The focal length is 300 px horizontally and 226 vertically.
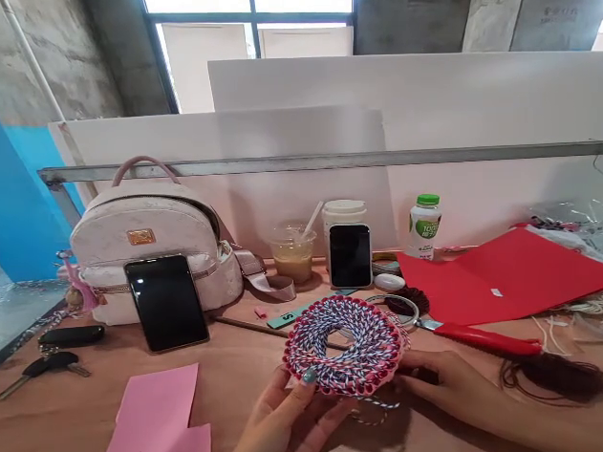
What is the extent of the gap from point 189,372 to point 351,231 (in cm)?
54.0

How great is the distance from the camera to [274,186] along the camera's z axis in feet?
2.067

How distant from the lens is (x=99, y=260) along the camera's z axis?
415mm

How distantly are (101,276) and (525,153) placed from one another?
2.671ft

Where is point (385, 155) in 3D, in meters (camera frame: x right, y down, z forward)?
(0.155, -0.170, 0.556)

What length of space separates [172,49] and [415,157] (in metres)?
3.537

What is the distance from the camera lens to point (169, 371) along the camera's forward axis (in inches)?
14.68

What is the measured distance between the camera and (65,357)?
40.9 cm

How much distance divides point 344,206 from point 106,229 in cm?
36.0

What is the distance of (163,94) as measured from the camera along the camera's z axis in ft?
10.960

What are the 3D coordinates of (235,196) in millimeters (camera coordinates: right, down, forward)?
(-135, -80, 638)

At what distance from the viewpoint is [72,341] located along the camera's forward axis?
439 mm

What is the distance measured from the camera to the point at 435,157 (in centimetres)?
55.6

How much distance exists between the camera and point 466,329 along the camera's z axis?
405 millimetres

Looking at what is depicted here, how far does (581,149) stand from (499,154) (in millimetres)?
191

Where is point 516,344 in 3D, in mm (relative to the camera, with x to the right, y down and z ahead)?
(276, 202, 371)

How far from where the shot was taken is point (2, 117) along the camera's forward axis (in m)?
1.610
